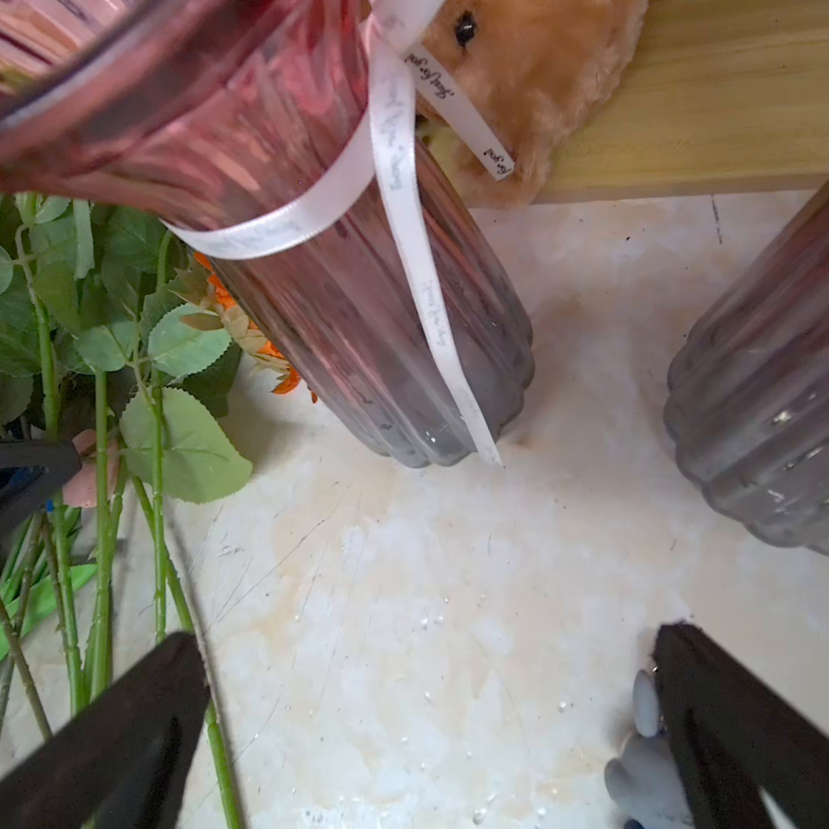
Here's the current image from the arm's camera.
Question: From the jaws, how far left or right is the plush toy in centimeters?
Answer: right by 4.0

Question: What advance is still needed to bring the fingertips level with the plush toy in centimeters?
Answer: 17.6

